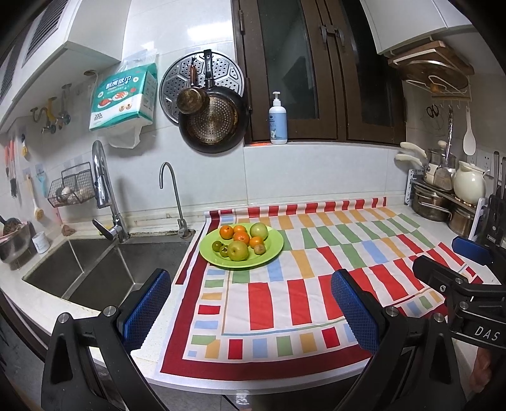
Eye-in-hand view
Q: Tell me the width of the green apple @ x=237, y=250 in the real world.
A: 47 millimetres
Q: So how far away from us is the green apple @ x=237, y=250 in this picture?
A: 431 millimetres
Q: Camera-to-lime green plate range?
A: 503 millimetres
